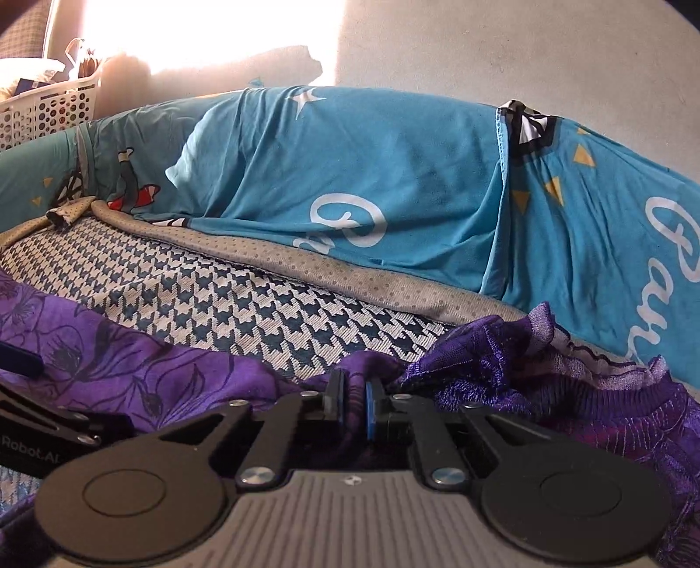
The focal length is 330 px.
In this picture, how far from the camera is the spot at [305, 333]? No need to be exact. 0.22 meters
What is the direct line distance between the spot at [421, 292] and the spot at [191, 342]? No need to be exact. 0.17 meters
Depth reading at the spot at [272, 222]? No need to be exact. 0.31 meters
I need to know if the spot at [522, 90] is closer than 0.6 meters to the camera. yes
